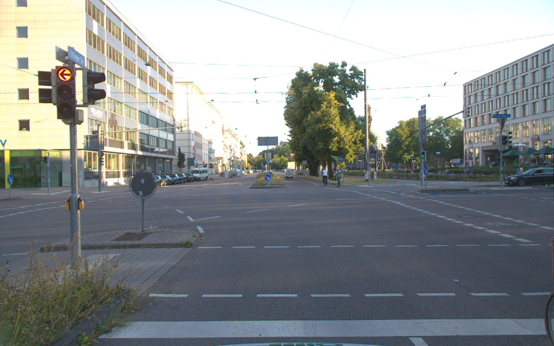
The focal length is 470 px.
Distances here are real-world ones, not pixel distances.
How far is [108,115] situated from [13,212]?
42721mm

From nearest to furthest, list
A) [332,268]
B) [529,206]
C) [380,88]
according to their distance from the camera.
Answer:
[332,268], [529,206], [380,88]

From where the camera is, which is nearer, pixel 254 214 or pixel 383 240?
pixel 383 240

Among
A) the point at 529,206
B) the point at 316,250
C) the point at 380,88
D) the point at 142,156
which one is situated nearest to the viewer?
the point at 316,250

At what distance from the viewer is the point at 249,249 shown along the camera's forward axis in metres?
9.64

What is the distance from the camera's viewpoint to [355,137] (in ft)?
199

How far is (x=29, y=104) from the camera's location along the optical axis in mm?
52321

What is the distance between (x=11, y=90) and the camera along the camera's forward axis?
5223cm

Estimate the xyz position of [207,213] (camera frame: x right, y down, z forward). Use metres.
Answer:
(-2.65, 1.50, 16.79)

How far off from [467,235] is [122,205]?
54.3 feet

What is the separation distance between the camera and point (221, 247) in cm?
977

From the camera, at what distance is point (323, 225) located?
1348cm

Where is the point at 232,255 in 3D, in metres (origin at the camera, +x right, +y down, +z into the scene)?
(-0.92, 1.54, 8.76)

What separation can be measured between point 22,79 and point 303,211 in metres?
47.4

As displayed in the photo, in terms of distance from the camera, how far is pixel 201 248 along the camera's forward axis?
976cm

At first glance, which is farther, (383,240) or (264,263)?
(383,240)

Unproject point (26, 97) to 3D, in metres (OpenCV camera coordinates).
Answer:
(-29.92, -8.15, 54.65)

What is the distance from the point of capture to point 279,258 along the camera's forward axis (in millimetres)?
8557

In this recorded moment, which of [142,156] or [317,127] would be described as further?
[142,156]

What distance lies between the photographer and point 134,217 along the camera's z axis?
16.3 meters

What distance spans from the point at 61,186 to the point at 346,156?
109 ft

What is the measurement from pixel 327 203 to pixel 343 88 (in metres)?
50.5

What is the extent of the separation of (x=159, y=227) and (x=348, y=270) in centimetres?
750
